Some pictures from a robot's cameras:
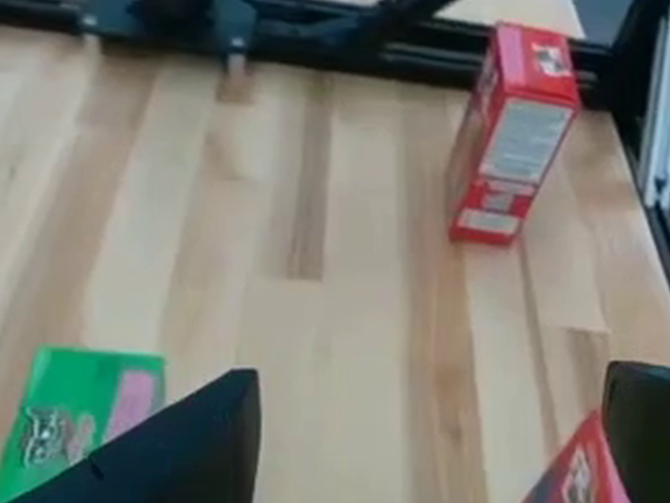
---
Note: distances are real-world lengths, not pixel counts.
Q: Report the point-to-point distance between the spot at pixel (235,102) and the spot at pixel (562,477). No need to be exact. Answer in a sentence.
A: Measured point to point, the spot at pixel (235,102) and the spot at pixel (562,477) are 370 millimetres apart.
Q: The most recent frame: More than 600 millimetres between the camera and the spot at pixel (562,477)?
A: No.
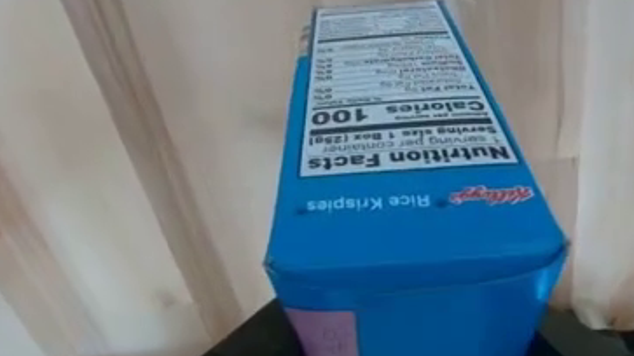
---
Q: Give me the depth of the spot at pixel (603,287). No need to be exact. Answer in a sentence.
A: Looking through the camera, the spot at pixel (603,287) is about 219 millimetres away.
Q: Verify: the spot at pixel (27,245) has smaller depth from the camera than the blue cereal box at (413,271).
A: No.
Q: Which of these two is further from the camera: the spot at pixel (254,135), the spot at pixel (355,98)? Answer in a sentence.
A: Of the spot at pixel (254,135) and the spot at pixel (355,98), the one farther from the camera is the spot at pixel (254,135).
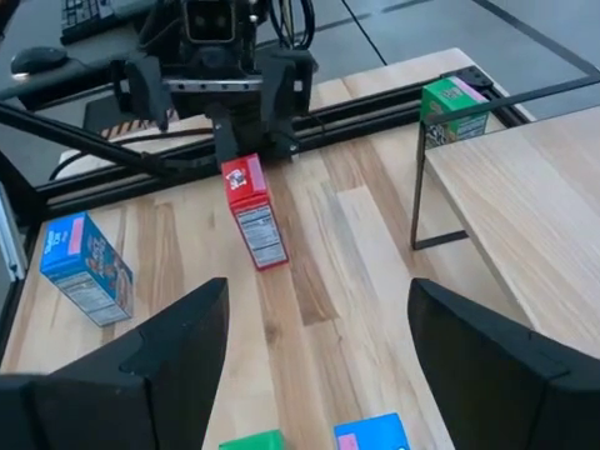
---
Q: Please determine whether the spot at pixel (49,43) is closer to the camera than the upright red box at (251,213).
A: No.
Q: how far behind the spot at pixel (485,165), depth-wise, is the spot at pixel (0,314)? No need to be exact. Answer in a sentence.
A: The front-to-back separation from the spot at pixel (485,165) back to the spot at pixel (0,314) is 188 millimetres.
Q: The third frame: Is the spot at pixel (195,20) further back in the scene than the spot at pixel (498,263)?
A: Yes.
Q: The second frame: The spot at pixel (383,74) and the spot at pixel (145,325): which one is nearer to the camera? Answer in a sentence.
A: Of the spot at pixel (145,325) and the spot at pixel (383,74), the one nearer the lens is the spot at pixel (383,74).
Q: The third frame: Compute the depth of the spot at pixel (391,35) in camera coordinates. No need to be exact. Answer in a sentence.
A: The estimated depth of the spot at pixel (391,35) from the camera is 2562 millimetres.
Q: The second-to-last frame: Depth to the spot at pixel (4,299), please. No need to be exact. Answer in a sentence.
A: The scene depth at the spot at pixel (4,299) is 227 millimetres.
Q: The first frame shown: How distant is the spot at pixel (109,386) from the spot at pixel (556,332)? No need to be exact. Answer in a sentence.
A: The distance separating the spot at pixel (556,332) and the spot at pixel (109,386) is roughly 291 millimetres.
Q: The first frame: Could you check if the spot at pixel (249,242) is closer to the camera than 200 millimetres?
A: No.
